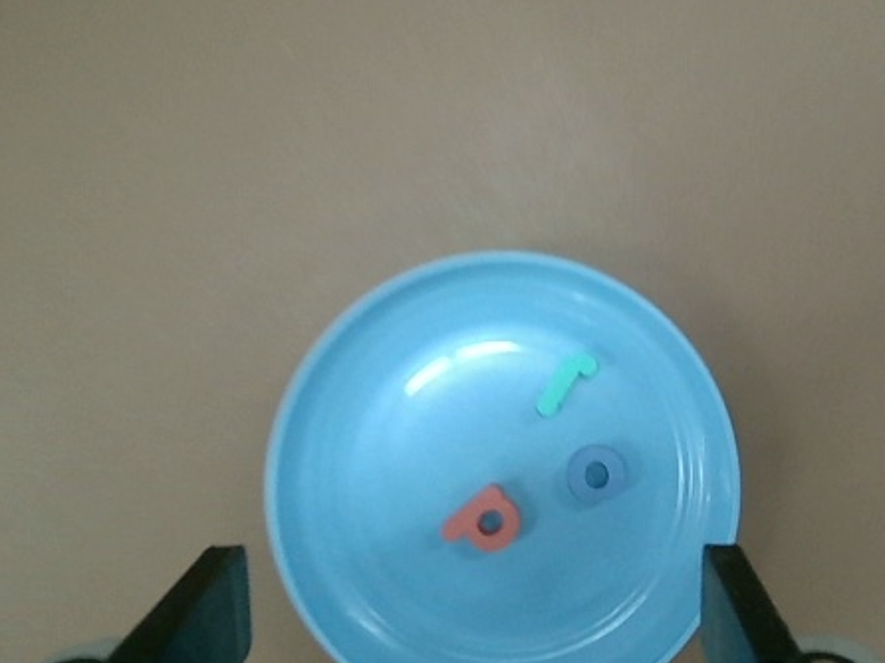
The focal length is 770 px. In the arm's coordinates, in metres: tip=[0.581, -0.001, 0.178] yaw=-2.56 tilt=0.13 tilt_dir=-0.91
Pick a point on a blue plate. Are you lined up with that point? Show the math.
Blue plate: at (505, 479)
Spot straight below the gripper: (508, 427)
Gap right in the image ≈ -0.002 m
Gap up in the image ≈ -0.023 m
Image right, in the arm's axes = (cos(yaw), sin(yaw)) = (cos(-2.56), sin(-2.56)) = (-0.836, -0.549)
Image up, in the arm's axes = (-sin(yaw), cos(yaw)) = (0.549, -0.836)
Move = gap right × image right + gap up × image up = -0.002 × (-0.836, -0.549) + (-0.023) × (0.549, -0.836) = (-0.011, 0.020) m
Goal = tip + move = (0.581, -0.001) + (-0.011, 0.020) = (0.570, 0.019) m
Distance to move = √((-0.011)² + 0.020²) = 0.023 m
Lined up (within 0.02 m)? 0.023 ≥ 0.02, so no
